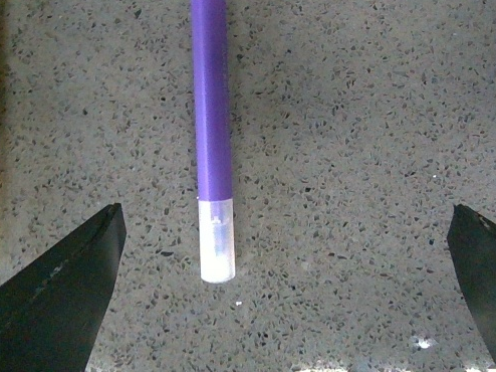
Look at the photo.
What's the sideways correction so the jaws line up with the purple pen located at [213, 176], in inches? left 0.9 in
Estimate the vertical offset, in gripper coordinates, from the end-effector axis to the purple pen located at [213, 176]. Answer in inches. down 1.2 in
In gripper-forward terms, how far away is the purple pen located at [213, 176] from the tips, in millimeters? 62 mm
